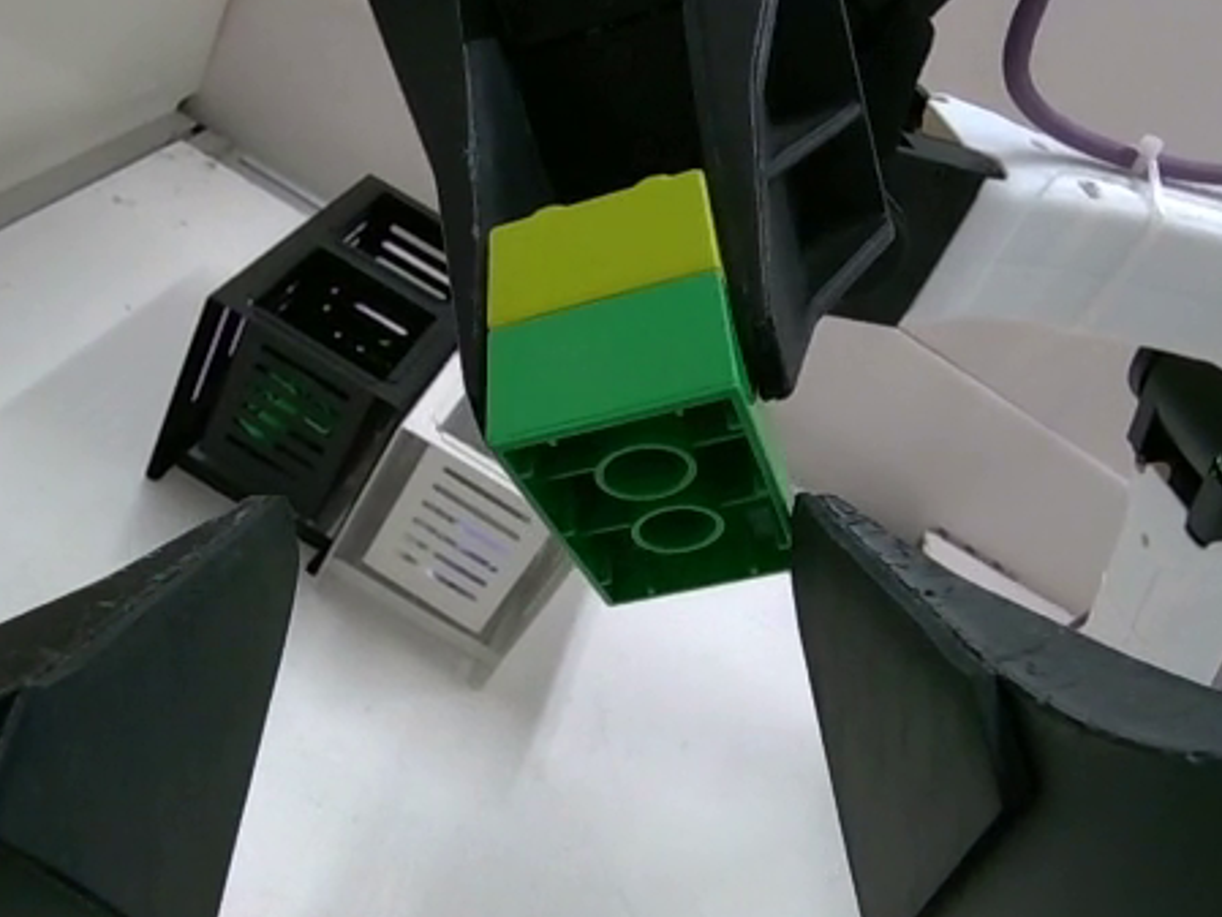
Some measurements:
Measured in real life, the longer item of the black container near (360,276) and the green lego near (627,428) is the black container.
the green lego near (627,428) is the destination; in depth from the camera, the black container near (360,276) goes closer
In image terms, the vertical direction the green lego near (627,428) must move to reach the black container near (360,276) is up.
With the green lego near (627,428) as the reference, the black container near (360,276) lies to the left in the picture.
